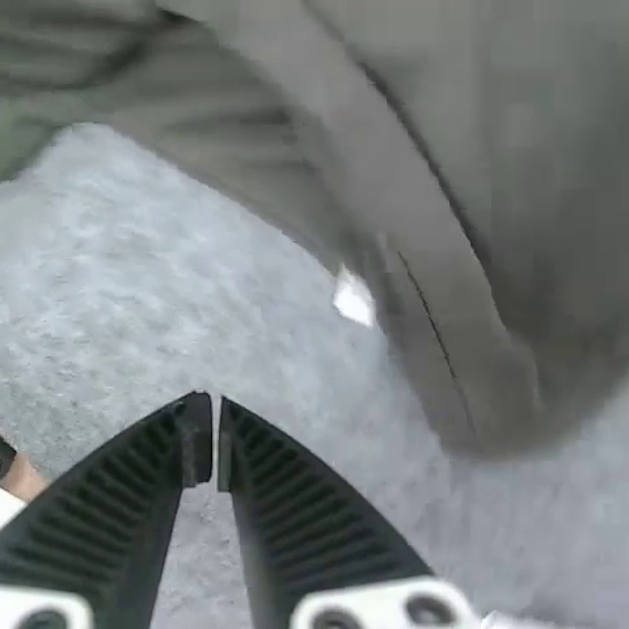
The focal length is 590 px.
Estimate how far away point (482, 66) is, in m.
0.192
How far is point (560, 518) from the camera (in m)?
0.268
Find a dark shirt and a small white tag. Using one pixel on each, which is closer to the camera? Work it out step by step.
Dark shirt: pixel (502, 157), depth ≈ 20.3 cm
Small white tag: pixel (351, 299), depth ≈ 22.4 cm
Comparison: 20.3 < 22.4
Closer: dark shirt
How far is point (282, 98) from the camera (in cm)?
19.4
